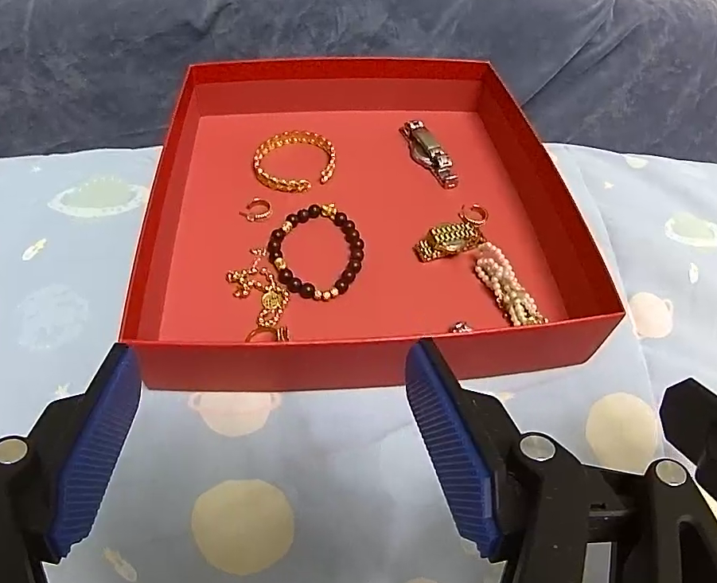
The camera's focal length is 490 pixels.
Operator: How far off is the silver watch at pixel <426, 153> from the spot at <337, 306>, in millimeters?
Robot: 141 mm
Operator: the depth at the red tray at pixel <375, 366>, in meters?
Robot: 0.225 m
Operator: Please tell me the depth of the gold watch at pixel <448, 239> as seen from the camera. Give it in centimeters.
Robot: 29.2 cm
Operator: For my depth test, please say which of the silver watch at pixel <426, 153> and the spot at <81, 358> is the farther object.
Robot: The silver watch at pixel <426, 153>
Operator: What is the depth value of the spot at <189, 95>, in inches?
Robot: 12.8 in
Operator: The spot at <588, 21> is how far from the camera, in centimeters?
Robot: 68.5 cm
